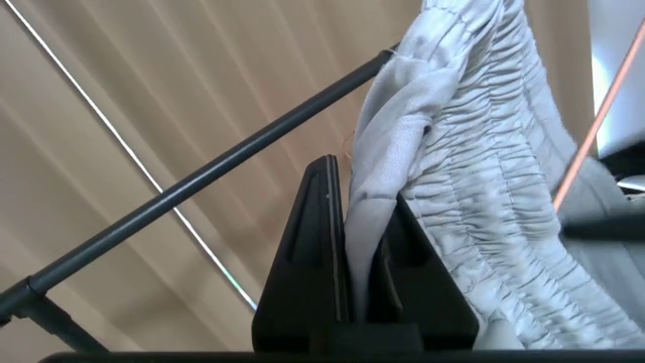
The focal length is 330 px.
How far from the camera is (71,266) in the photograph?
32.2 cm

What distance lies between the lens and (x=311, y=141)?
678 mm

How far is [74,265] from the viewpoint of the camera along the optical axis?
32.3 cm

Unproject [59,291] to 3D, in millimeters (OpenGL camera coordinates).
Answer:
(-449, -192, -560)

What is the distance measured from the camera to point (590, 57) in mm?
957

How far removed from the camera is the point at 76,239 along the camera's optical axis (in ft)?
1.66

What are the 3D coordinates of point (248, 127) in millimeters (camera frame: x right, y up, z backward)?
(-125, 95, -578)

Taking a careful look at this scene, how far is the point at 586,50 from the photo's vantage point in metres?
0.94

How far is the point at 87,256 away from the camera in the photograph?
1.070 feet

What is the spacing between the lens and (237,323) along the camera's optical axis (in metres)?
0.77

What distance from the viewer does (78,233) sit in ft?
1.66
